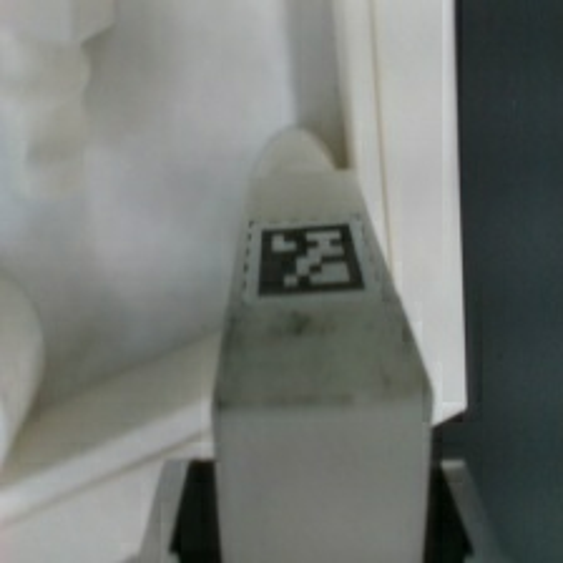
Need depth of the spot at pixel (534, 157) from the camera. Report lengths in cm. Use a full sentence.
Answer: The camera is separated from the spot at pixel (534, 157) by 14.4 cm.
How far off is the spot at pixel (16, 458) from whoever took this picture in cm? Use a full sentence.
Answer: From the lens, the spot at pixel (16, 458) is about 13.6 cm away.
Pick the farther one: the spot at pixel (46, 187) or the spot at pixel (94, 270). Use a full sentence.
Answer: Out of the spot at pixel (46, 187) and the spot at pixel (94, 270), the one further from the camera is the spot at pixel (94, 270).
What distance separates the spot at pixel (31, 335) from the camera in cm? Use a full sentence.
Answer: The spot at pixel (31, 335) has a depth from the camera of 14.1 cm.
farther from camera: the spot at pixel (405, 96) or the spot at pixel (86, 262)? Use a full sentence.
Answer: For the spot at pixel (405, 96) versus the spot at pixel (86, 262), the deeper object is the spot at pixel (86, 262).
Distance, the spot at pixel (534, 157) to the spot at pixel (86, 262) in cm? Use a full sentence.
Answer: Going straight from the spot at pixel (534, 157) to the spot at pixel (86, 262) covers 16.2 cm.
